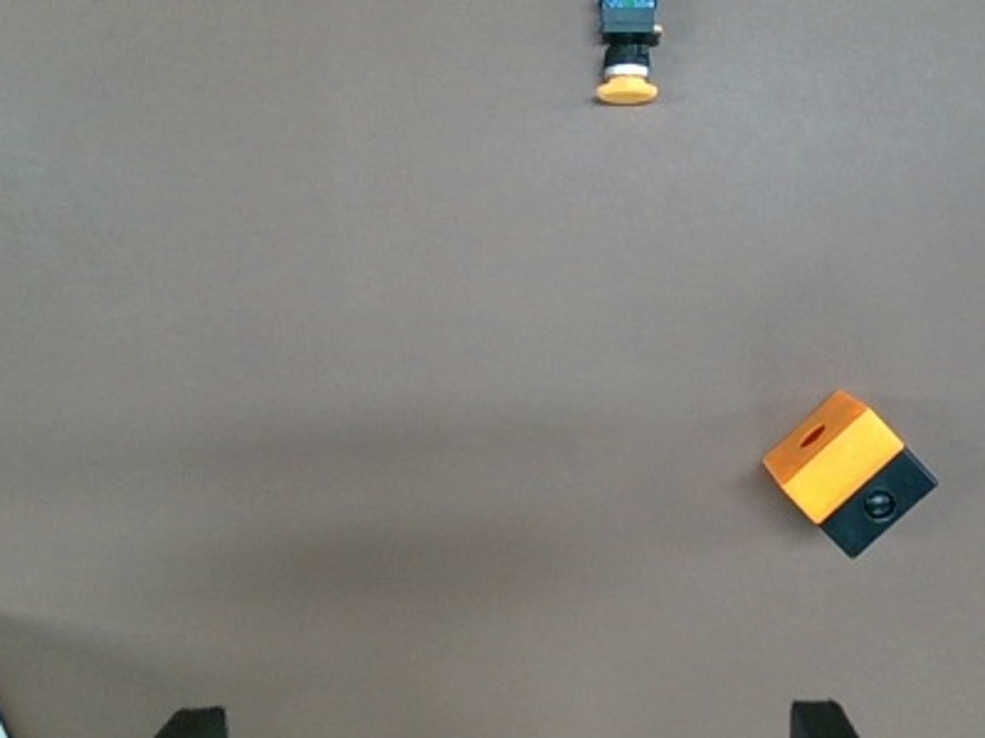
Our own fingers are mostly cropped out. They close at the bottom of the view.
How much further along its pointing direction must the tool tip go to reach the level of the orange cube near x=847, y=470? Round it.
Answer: 0.41 meters
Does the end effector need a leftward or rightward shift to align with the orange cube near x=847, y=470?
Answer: right
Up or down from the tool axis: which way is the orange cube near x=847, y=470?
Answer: down
